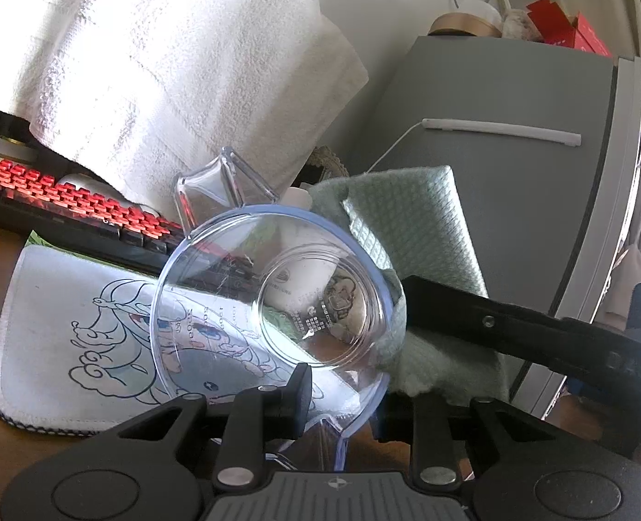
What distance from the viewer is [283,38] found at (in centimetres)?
41.6

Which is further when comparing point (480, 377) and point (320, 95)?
point (320, 95)

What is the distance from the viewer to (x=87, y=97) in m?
0.263

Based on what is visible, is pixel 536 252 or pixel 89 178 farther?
pixel 536 252

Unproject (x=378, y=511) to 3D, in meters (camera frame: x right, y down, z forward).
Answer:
(0.009, 0.042, 0.045)

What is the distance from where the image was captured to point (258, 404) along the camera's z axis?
0.285 ft

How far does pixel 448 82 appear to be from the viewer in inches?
23.35

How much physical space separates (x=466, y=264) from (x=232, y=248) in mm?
91

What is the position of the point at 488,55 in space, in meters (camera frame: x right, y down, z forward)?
(0.334, -0.434, 0.551)

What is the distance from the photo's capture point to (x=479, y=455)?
0.072 metres

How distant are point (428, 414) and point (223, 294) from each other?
0.090m

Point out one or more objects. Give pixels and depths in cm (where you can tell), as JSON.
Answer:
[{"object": "clear plastic measuring container", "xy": [269, 306]}, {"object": "grey cabinet", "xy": [500, 204], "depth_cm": 46.9}, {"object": "white towel", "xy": [163, 80], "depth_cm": 33.0}, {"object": "red-lit keyboard", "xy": [62, 200]}, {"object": "cartoon drawing", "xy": [75, 334], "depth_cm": 12.0}, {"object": "pale green cloth", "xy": [413, 232]}]

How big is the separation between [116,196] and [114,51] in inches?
6.90

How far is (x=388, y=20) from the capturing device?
27.92 inches

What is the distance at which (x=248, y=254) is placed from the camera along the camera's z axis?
0.130m

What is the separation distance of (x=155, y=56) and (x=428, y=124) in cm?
47.8

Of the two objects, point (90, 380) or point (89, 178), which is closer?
point (90, 380)

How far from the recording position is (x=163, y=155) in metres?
0.385
